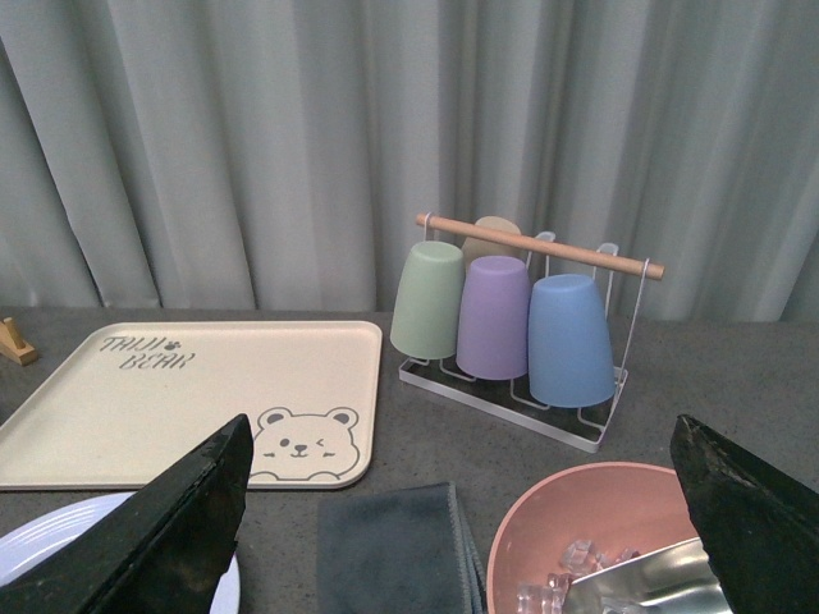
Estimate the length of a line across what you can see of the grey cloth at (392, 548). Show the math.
Real span ≈ 12.4 cm
Edges: (316, 548), (475, 548)
Span in the image = 475 − 316 = 159 px
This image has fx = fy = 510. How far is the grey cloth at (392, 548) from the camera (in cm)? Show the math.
Distance from the camera = focal length × real span ÷ span in the image = 510 × 12.4 ÷ 159 = 39.8 cm
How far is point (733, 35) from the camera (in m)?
0.549
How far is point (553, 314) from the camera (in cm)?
44.0
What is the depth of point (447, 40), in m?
0.563
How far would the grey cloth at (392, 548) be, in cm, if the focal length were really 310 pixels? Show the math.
Distance from the camera = focal length × real span ÷ span in the image = 310 × 12.4 ÷ 159 = 24.2 cm
